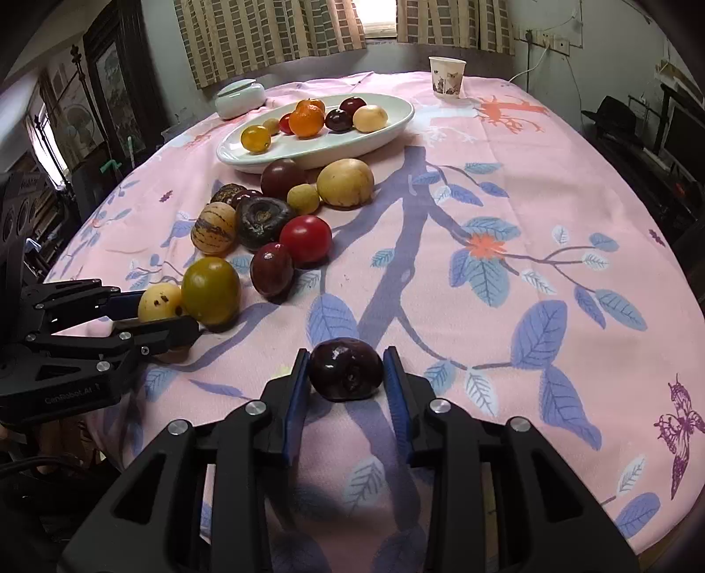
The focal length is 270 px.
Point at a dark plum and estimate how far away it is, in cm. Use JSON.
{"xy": [345, 375], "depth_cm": 10.1}
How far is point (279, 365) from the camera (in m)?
0.13
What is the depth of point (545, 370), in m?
0.10
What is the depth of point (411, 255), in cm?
16.5
